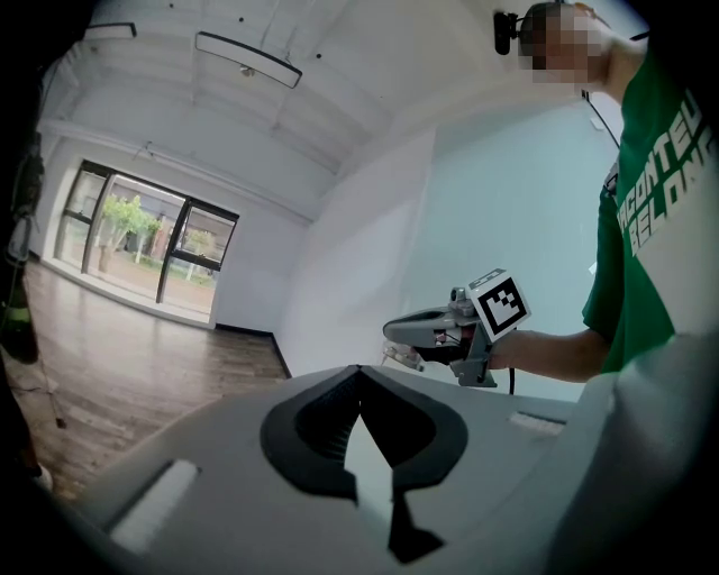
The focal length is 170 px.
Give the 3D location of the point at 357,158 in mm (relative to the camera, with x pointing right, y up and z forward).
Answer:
(-32, 1731, 2049)

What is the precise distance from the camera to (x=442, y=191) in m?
0.834

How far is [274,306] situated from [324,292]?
159.1 centimetres

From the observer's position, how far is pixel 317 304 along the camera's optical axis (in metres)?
1.649

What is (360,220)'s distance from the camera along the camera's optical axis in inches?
57.65

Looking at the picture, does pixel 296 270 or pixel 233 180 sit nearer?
pixel 233 180

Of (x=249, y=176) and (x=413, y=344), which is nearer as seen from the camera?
(x=413, y=344)

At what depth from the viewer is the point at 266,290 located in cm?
258.8

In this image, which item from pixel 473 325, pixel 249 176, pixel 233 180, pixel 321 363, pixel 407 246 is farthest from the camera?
pixel 249 176

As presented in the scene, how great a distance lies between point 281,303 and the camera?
2754mm

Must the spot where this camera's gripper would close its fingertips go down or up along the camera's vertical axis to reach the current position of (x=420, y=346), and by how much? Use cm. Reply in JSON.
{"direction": "down", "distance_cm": 3.4}

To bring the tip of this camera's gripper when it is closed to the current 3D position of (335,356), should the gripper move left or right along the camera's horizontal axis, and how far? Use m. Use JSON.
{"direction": "left", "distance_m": 0.191}

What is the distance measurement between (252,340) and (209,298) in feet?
3.356

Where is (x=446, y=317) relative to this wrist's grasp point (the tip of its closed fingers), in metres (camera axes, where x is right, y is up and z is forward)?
(0.106, 0.008, 0.098)

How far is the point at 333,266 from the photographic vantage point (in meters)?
1.601

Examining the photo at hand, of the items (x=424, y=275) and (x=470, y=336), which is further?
(x=424, y=275)

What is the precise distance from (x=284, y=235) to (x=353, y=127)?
1.978m

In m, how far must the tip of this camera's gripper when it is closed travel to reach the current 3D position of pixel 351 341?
1.044

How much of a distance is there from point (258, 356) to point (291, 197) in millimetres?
2400

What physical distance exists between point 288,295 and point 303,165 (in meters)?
2.156

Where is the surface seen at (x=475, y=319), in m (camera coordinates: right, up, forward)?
(0.137, -0.043, 0.176)

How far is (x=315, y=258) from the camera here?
6.706 feet

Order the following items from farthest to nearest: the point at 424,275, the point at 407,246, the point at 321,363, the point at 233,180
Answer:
the point at 233,180
the point at 321,363
the point at 407,246
the point at 424,275

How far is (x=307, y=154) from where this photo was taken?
7.637 ft

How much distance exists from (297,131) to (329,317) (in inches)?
112.54

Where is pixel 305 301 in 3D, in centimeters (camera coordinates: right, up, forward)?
(-64.6, -21.5, 193.0)

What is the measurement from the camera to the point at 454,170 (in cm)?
79.2
